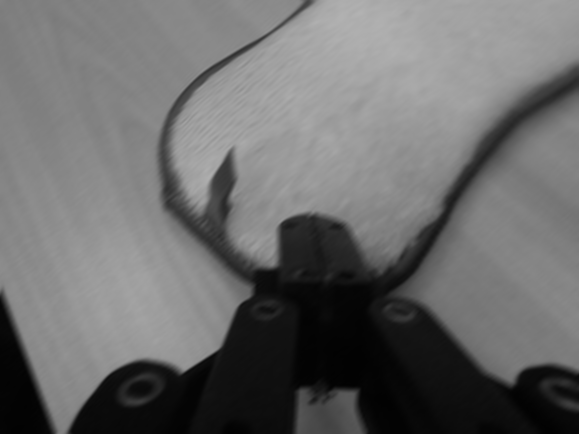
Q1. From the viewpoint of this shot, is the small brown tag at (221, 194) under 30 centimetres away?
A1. yes

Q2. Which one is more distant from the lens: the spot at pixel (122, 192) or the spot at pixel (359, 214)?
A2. the spot at pixel (122, 192)

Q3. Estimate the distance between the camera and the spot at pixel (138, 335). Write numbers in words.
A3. twelve centimetres

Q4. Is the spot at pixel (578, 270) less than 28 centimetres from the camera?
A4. yes

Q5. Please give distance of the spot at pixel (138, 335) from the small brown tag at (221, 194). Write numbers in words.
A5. five centimetres

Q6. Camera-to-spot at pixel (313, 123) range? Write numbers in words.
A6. fourteen centimetres

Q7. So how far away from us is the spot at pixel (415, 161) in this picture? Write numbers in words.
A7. thirteen centimetres

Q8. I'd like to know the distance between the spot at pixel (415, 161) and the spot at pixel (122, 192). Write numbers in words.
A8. ten centimetres

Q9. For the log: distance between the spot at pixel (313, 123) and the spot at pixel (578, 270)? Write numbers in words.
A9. nine centimetres

